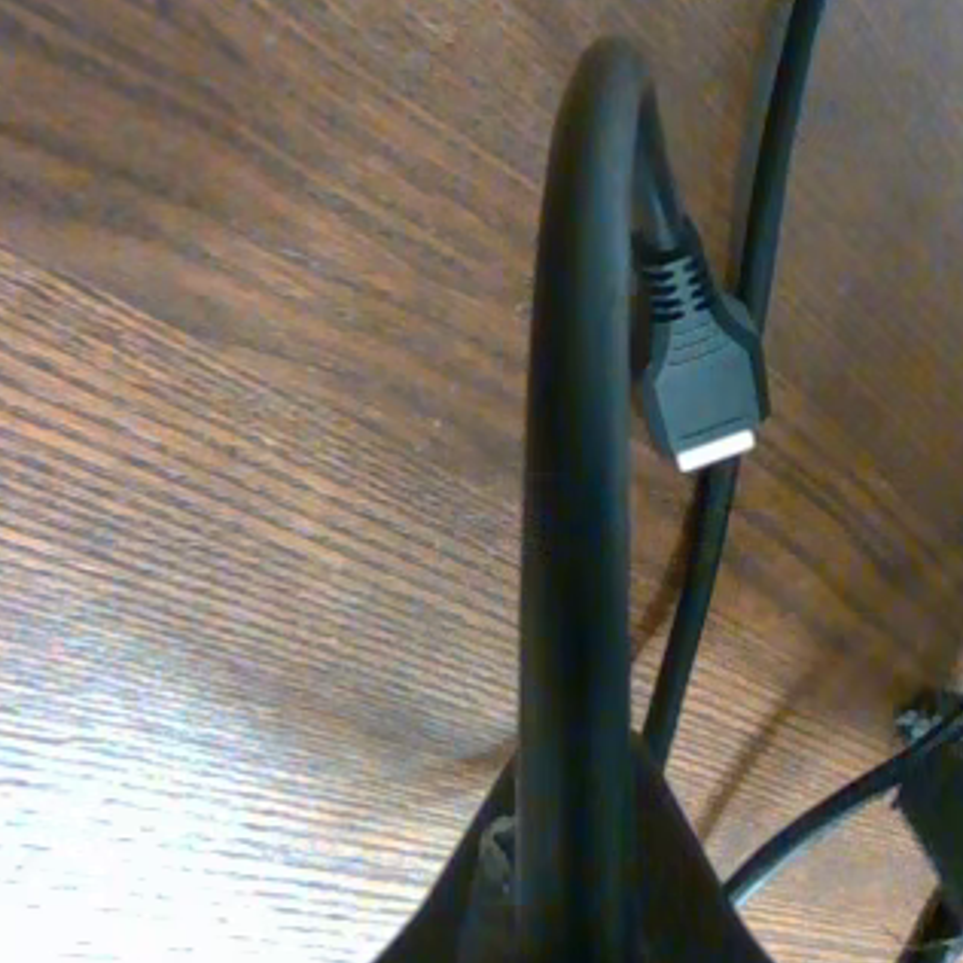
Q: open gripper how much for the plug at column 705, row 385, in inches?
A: 0.7 in
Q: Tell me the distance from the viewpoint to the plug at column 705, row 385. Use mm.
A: 155 mm
